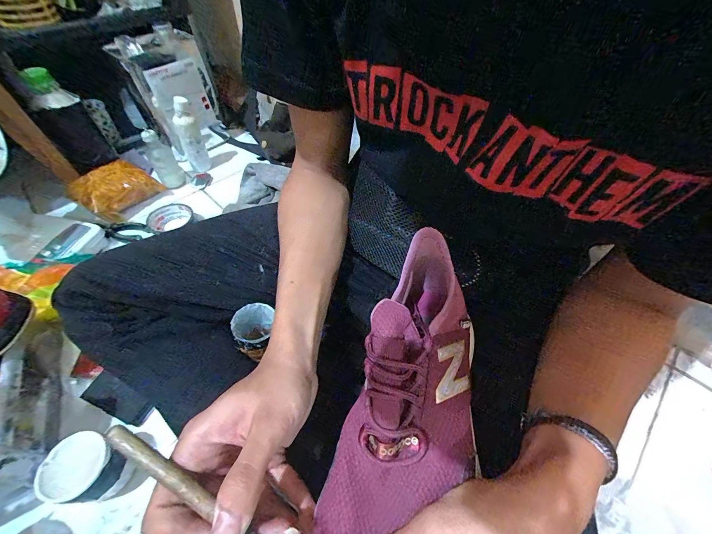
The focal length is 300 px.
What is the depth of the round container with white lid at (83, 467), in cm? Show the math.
Opposite edges: (37, 468), (134, 468)
Real size ≈ 11.1 cm
Size in pixels = 134 - 37 = 97 px
Distance = focal length × real size / size in pixels = 300 × 11.1 / 97 = 34.3 cm
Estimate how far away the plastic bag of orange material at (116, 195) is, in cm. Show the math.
Opposite edges: (67, 186), (166, 189)
Real size ≈ 21.2 cm
Size in pixels = √((166 - 67)² + (189 - 186)²) = 99 px
Distance = focal length × real size / size in pixels = 300 × 21.2 / 99 = 64.2 cm
